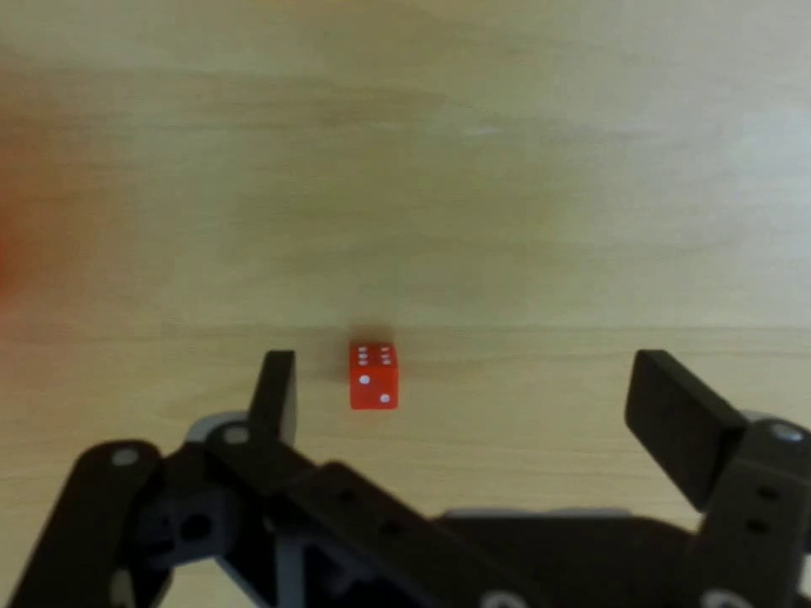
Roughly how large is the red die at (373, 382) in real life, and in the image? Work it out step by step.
Physical span ≈ 2.1 cm
Opposite edges: (373, 344), (373, 409)
Apparent span = 409 − 344 = 65 px
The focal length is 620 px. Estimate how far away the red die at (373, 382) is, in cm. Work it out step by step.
Distance from the camera = focal length × physical span / apparent span = 620 × 2.1 / 65 = 20.0 cm
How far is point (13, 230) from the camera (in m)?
0.182
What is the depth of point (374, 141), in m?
0.172
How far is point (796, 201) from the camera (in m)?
0.182
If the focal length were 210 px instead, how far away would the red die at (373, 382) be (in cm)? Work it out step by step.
Distance from the camera = focal length × physical span / apparent span = 210 × 2.1 / 65 = 6.8 cm
